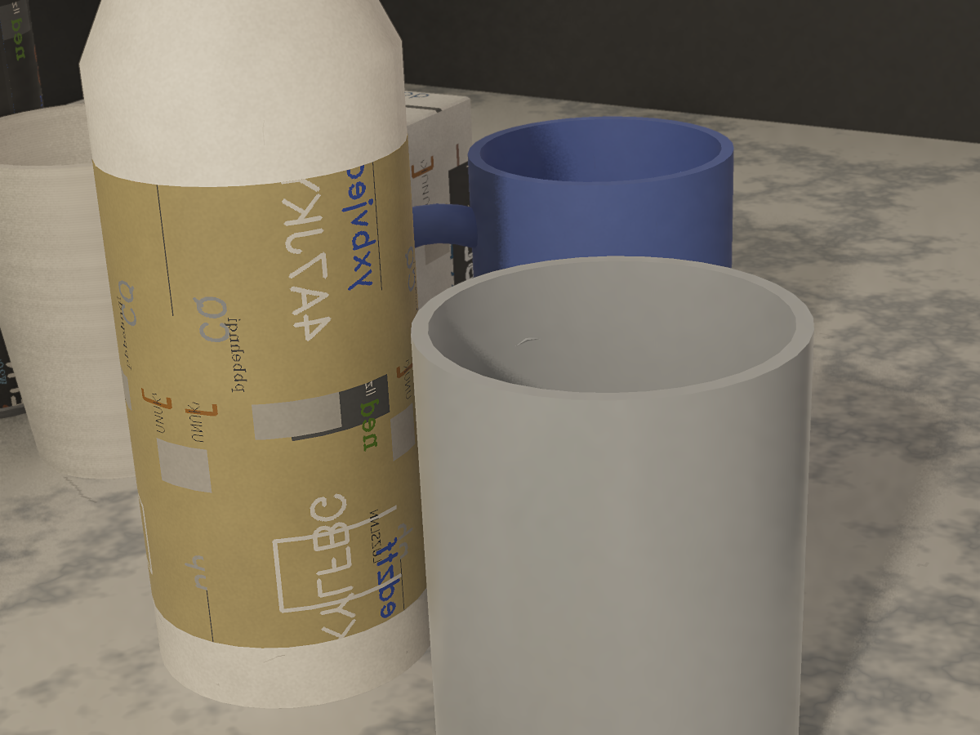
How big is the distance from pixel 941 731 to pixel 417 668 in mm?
111

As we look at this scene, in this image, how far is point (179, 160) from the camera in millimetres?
300

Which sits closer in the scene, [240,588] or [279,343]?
[279,343]

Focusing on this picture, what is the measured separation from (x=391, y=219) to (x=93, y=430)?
15.8 cm

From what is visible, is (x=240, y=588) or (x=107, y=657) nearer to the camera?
(x=240, y=588)

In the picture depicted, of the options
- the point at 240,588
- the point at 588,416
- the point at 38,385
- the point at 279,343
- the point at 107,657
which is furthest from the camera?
the point at 38,385

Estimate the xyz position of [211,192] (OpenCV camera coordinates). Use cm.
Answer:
(-5.2, -3.3, 30.1)

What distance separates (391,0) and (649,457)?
673mm

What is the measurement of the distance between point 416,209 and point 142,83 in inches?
4.53

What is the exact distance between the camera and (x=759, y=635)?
279 mm

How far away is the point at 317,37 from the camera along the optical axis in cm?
29.9

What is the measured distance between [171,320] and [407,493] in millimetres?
64

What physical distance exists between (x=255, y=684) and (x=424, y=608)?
0.041 meters

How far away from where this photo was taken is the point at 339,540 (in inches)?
13.11

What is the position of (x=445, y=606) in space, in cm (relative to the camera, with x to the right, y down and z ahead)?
(-0.8, 4.3, 28.8)

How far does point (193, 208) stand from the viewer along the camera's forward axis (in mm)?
303

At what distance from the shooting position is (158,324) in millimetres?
317

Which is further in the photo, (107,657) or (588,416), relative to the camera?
(107,657)

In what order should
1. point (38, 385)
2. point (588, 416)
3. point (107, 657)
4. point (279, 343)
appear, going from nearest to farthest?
point (588, 416), point (279, 343), point (107, 657), point (38, 385)

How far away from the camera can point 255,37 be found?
295 millimetres

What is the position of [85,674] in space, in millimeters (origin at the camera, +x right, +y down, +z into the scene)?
(-90, 68, 360)

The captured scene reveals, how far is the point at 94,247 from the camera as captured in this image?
0.417m

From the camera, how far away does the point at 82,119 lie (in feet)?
1.546
